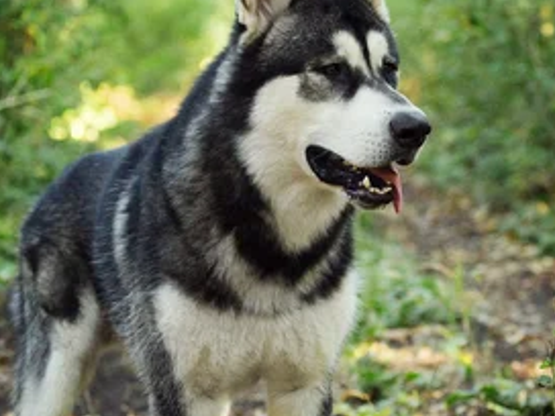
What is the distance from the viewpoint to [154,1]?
836 inches

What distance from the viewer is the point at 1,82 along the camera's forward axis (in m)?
9.87

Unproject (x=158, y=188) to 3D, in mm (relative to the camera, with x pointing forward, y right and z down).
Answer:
(3801, -378, -61)

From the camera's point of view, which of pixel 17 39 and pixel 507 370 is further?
pixel 17 39

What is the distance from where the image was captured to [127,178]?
416 centimetres

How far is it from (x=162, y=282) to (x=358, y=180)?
0.68 meters

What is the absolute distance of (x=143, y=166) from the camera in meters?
4.01

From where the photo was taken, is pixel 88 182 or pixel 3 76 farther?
pixel 3 76

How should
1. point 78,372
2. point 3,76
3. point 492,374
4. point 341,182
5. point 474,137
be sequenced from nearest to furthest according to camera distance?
point 341,182, point 78,372, point 492,374, point 3,76, point 474,137

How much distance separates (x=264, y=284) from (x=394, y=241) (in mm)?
7725

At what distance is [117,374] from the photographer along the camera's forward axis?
7.44 metres

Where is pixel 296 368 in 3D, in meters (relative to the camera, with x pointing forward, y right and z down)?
(3.56, 0.06, 0.49)

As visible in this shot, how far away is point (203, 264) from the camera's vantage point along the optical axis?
357 cm

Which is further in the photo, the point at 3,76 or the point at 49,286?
the point at 3,76

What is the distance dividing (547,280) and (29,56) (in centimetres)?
489

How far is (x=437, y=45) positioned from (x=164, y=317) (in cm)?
1089

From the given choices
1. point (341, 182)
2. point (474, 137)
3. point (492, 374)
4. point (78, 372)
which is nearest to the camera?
point (341, 182)

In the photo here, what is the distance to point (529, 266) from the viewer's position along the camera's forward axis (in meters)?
9.61

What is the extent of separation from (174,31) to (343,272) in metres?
18.5

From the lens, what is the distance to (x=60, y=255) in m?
4.40

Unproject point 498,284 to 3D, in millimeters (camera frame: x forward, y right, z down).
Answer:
(9152, 1738, 600)

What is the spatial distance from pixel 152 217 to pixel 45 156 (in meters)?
7.40

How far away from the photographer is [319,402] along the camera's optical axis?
12.0ft
